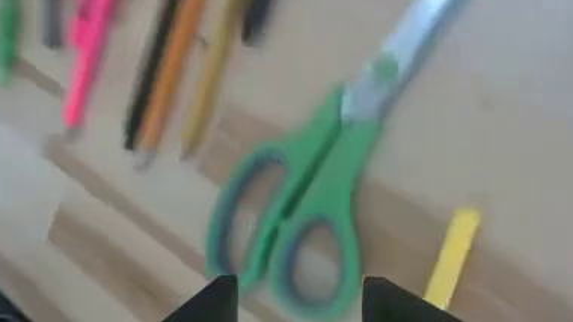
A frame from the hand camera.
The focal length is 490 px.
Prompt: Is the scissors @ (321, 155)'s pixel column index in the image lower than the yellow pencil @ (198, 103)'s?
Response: No

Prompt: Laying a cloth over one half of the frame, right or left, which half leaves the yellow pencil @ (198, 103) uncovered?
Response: Right

